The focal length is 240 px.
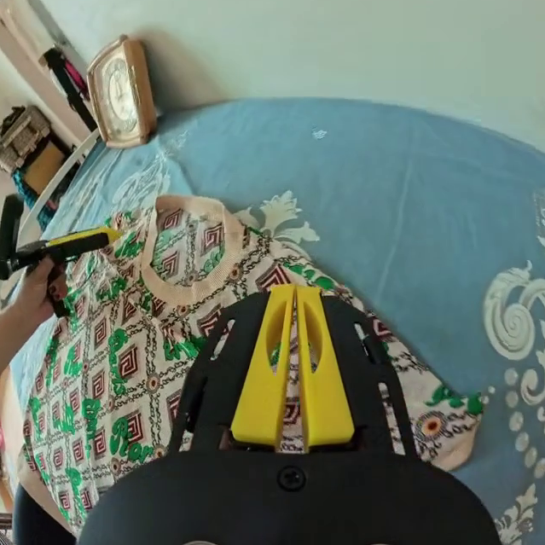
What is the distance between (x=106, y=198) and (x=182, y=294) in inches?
20.01

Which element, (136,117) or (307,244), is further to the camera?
(136,117)

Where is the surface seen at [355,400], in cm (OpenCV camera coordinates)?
(2.5, 3.8, 6.3)

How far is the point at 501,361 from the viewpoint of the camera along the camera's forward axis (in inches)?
6.14

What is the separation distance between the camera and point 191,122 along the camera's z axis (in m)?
0.584

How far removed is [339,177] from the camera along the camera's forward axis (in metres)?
0.318

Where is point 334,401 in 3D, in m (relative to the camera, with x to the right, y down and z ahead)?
(0.018, 0.038, 0.063)

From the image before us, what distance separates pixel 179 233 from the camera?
379 mm

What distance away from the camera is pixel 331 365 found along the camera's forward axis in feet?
0.242

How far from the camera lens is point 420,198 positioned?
26.3 cm

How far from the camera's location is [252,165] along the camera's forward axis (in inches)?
15.54

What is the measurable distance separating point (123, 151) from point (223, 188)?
632 millimetres

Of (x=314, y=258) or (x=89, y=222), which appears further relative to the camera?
(x=89, y=222)

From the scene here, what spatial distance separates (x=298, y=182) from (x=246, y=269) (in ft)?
0.493

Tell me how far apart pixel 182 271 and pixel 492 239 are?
0.415 m

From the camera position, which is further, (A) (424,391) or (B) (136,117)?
(B) (136,117)

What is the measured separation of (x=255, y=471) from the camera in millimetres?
42

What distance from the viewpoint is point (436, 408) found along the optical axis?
0.500 ft

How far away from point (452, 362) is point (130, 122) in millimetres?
998

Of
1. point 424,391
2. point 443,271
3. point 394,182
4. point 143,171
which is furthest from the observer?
point 143,171

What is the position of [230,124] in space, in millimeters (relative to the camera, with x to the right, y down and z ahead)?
(-100, -341, 497)

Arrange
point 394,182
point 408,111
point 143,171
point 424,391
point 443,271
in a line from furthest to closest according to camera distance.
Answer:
1. point 143,171
2. point 408,111
3. point 394,182
4. point 443,271
5. point 424,391

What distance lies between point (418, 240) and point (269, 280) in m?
0.180
